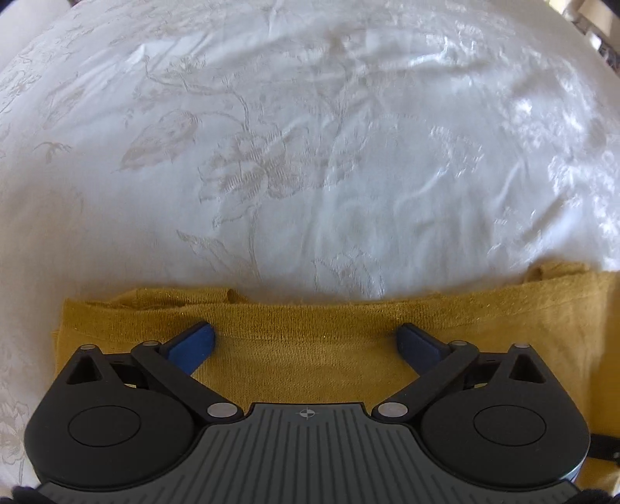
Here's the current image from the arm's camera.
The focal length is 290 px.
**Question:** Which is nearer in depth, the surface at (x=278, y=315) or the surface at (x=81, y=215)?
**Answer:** surface at (x=278, y=315)

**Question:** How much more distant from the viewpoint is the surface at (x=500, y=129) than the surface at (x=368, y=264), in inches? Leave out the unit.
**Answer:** 1.5

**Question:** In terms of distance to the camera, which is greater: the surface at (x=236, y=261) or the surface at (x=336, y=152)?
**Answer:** surface at (x=336, y=152)

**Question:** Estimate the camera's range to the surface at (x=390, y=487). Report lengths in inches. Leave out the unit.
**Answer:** 1.5

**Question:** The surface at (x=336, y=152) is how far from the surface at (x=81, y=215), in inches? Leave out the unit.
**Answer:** 6.5

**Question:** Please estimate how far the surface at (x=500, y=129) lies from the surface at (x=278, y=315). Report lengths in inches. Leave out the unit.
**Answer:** 8.5

